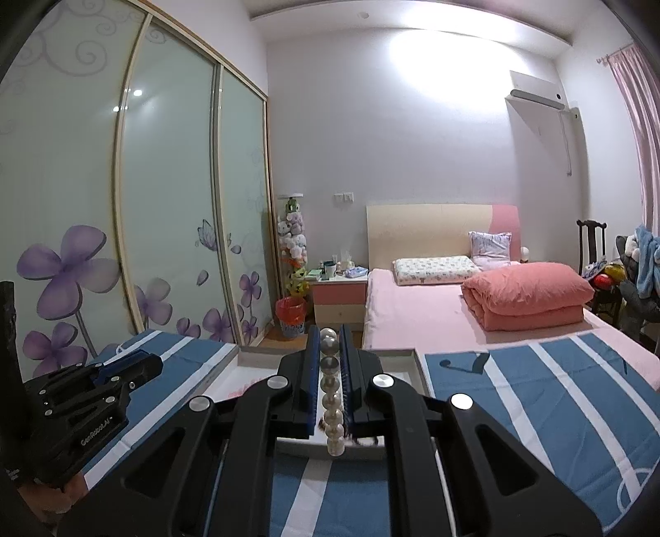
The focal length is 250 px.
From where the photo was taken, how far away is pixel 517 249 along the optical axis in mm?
1874

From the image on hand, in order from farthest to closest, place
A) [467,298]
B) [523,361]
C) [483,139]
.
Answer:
1. [483,139]
2. [467,298]
3. [523,361]

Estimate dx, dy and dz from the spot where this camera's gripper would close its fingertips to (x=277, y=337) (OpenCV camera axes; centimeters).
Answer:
(-44.1, 54.7, 194.9)

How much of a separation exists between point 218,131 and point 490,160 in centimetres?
229.5

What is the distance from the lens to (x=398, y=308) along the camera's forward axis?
1.41 m

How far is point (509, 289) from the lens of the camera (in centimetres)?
96.3

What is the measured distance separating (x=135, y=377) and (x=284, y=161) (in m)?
2.40

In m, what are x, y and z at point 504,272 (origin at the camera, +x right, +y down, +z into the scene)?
(0.925, 0.020, 1.119)

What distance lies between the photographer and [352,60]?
75.27 inches

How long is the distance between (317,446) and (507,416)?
25.5 cm

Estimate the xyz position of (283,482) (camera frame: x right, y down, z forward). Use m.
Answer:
(-0.049, 0.229, 0.197)

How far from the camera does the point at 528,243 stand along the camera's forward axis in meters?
1.94

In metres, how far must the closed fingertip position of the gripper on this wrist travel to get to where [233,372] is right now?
0.36

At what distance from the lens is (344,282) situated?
6.578 ft

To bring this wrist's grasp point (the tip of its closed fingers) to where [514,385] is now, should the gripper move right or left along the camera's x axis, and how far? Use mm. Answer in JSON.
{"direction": "right", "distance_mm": 289}

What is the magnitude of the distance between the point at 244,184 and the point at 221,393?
1.78 metres

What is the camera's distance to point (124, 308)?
77.7cm

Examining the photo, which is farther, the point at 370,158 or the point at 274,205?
the point at 274,205

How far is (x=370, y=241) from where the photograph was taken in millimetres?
2183

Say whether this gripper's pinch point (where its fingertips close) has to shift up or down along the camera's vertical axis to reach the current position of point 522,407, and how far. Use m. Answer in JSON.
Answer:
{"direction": "down", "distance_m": 0.160}

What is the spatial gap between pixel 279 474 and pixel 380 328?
1.04m

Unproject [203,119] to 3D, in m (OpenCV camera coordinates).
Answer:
(-0.812, -0.962, 1.295)

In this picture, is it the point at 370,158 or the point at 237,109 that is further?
the point at 370,158

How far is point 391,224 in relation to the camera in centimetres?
212.9

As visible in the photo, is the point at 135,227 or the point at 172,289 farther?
the point at 172,289

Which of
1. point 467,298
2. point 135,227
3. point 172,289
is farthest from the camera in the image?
point 467,298

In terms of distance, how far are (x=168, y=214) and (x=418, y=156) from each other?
1999 millimetres
